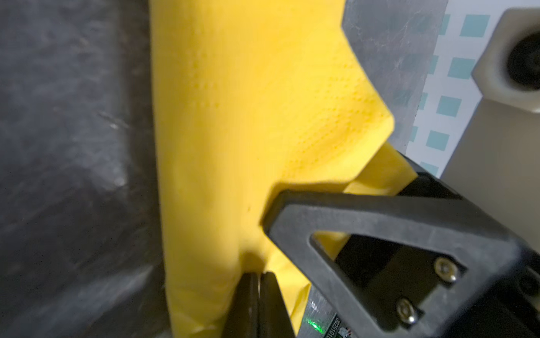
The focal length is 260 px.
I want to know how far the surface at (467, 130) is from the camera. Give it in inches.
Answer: 4.6 in from the camera.
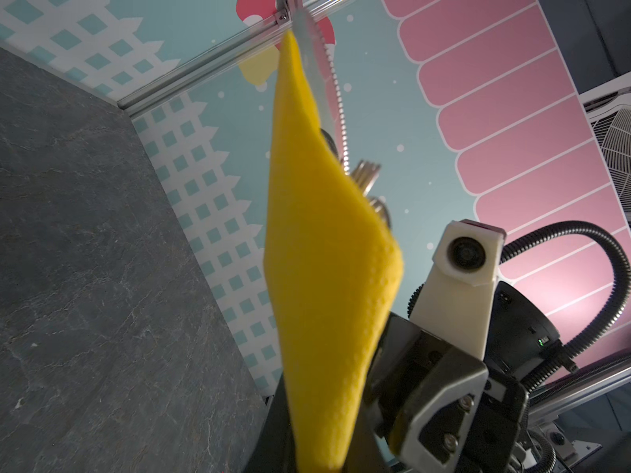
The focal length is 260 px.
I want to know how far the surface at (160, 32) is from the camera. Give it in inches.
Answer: 19.1 in from the camera.
